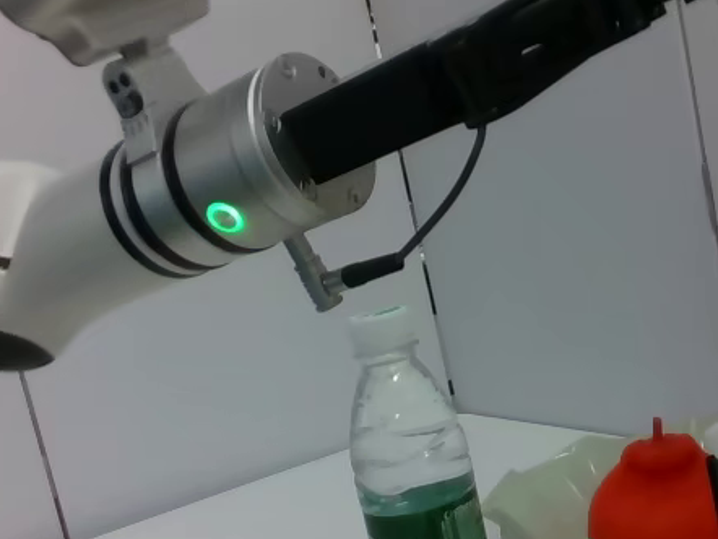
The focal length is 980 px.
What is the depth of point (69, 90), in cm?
85.5
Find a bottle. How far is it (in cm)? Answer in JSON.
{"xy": [410, 452], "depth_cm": 48.2}
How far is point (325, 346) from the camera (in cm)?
98.7
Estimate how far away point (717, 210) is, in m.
0.681
